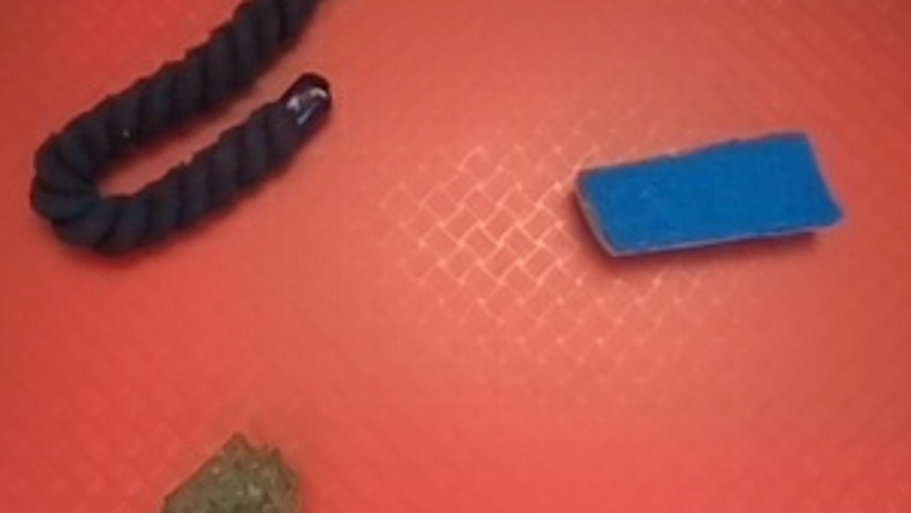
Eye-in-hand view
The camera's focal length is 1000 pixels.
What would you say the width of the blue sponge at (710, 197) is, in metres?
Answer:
0.028 m
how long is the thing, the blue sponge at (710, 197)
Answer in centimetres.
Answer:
7.2 cm
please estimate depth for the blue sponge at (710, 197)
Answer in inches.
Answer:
11.3 in
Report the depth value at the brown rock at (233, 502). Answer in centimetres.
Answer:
26.8 cm
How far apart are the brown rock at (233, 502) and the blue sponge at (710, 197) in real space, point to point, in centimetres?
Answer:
16.0 cm
